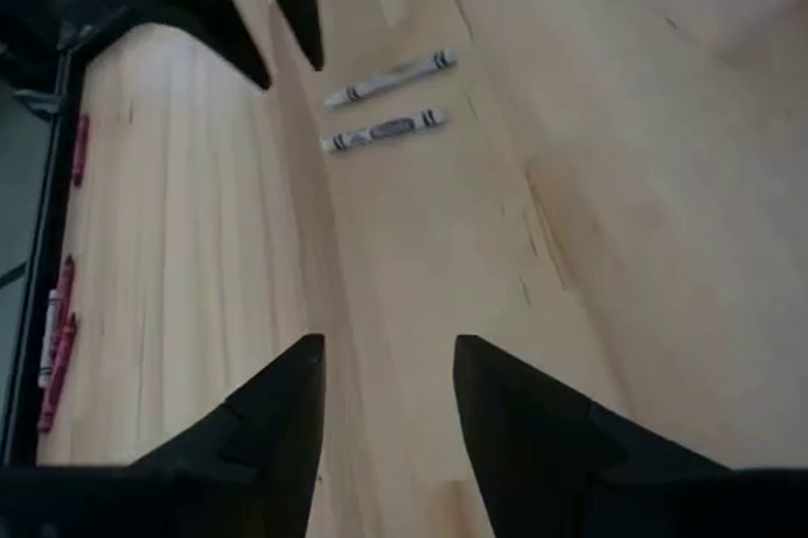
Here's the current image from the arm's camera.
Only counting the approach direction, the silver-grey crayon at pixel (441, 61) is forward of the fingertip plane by 25 cm.
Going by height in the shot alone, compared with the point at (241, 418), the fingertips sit higher.
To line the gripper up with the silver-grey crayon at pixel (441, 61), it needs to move 4 cm to the right.
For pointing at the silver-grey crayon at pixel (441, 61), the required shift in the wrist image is up.
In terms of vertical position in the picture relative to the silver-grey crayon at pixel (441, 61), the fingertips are further down.
